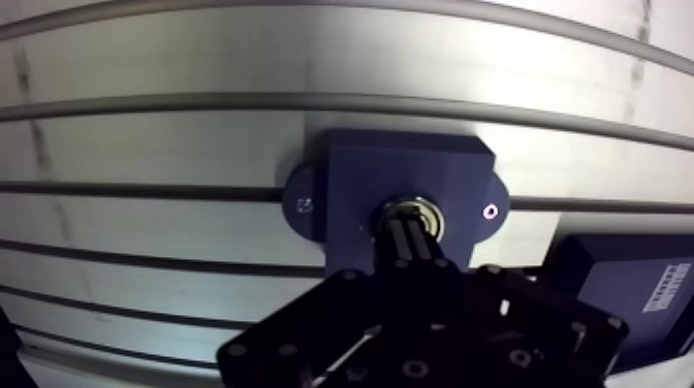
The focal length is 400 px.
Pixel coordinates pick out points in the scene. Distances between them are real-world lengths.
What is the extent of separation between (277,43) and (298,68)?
0.015m

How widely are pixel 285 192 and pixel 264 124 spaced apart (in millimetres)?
35

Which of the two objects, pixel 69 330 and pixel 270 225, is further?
pixel 69 330

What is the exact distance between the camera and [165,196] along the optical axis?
0.678 feet

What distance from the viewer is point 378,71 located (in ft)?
0.567

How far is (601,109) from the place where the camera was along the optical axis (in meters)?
0.177

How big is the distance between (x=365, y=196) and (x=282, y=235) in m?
0.061

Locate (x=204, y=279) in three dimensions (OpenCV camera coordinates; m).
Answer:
(-0.078, 0.050, 0.232)

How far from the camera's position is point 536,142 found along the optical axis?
18.8 centimetres

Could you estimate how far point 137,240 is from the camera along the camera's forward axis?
0.219m

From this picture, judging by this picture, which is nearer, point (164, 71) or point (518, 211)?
point (164, 71)

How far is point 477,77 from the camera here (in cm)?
17.3

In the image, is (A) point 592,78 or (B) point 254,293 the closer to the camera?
(A) point 592,78

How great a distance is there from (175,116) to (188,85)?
1.8 cm

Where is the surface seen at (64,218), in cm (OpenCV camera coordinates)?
(-17.1, 1.3, 21.2)

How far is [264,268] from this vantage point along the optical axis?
232 mm

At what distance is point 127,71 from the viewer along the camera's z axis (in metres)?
0.170

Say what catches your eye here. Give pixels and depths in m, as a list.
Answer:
- metal bearing (433, 215): 0.177 m
- dark blue housing (413, 170): 0.170 m
